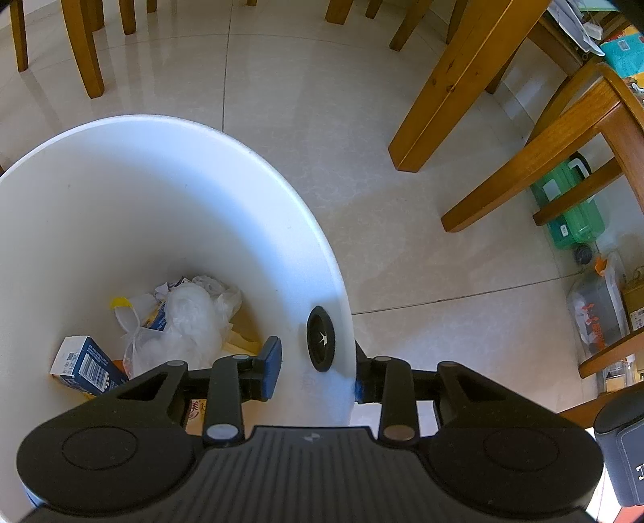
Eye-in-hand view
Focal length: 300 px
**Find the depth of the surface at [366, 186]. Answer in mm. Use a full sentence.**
The surface at [366, 186] lies at roughly 498 millimetres from the camera.

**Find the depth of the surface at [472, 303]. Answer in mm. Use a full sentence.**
The surface at [472, 303] lies at roughly 473 millimetres from the camera.

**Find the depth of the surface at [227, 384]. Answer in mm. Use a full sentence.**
The surface at [227, 384] lies at roughly 74 millimetres from the camera.

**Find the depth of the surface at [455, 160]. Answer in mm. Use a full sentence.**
The surface at [455, 160] lies at roughly 603 millimetres from the camera.

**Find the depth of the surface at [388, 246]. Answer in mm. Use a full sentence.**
The surface at [388, 246] lies at roughly 465 millimetres from the camera.

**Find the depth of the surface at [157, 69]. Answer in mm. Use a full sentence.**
The surface at [157, 69] lies at roughly 491 millimetres from the camera.

